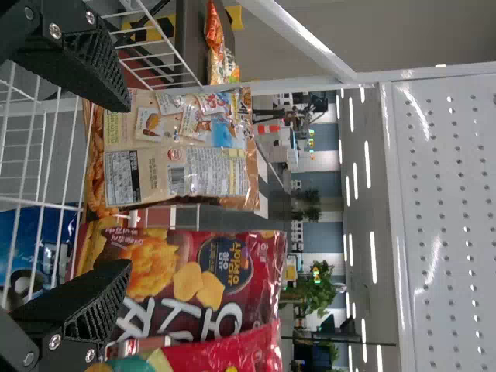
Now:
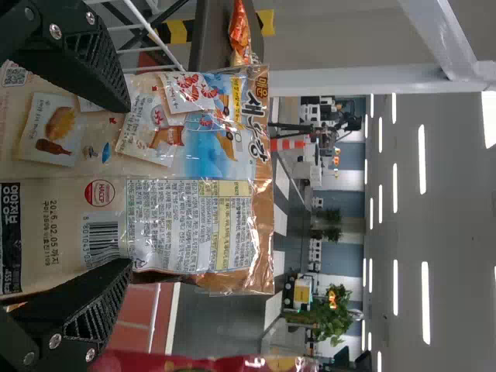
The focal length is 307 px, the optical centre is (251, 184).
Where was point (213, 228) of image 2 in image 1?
[227, 172]
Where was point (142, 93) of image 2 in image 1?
[189, 105]
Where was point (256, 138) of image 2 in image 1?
[246, 126]
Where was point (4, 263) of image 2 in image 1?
[132, 188]
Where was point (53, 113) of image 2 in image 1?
[149, 116]
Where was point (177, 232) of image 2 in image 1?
[211, 173]
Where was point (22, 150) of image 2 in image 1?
[136, 135]
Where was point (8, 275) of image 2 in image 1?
[134, 193]
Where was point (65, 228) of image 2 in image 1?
[159, 171]
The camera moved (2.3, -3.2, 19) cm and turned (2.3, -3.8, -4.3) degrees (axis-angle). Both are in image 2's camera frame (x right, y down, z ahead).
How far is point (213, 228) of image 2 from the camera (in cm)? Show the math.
Match in image 1: (227, 172)
Lens distortion: small
Corrected for the turn = (227, 172) rotated by (-2.3, 3.8, 4.3) degrees = (248, 183)
Disparity in y = 183 - 228 = -45 px
Pixels from centre = 183 - 184 = -1 px
Depth = (focal length * move down - pixels from centre * move ahead) / disparity = (307 * (-3.2) - (-1) * 19) / (-45) = (-982.4 - (-19)) / (-45) = -963.4 / (-45) = 21.4 cm
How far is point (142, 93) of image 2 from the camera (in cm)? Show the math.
Match in image 1: (189, 105)
Lens distortion: small
Corrected for the turn = (189, 105) rotated by (-2.3, 3.8, 4.3) degrees = (216, 115)
Disparity in x = 216 - 142 = 74 px
Pixels from centre = 216 - 251 = -35 px
Depth = (focal length * move right - pixels from centre * move ahead) / disparity = (307 * 2.3 - (-35) * 19) / 74 = (706.1 - (-665)) / 74 = 1371.1 / 74 = 18.5 cm
